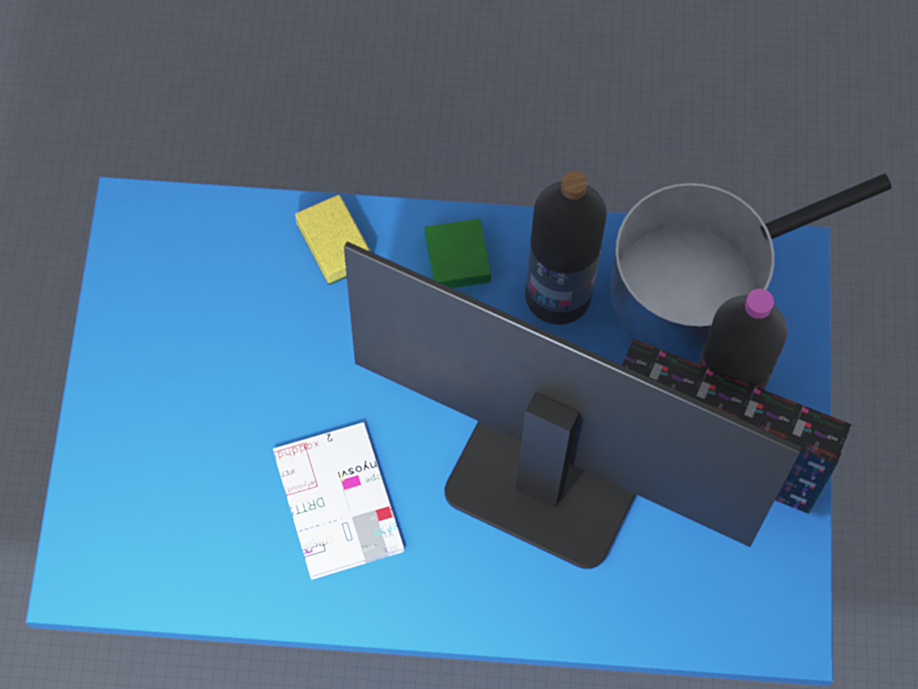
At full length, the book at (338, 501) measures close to 0.2 metres.
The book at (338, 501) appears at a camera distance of 2.4 metres.
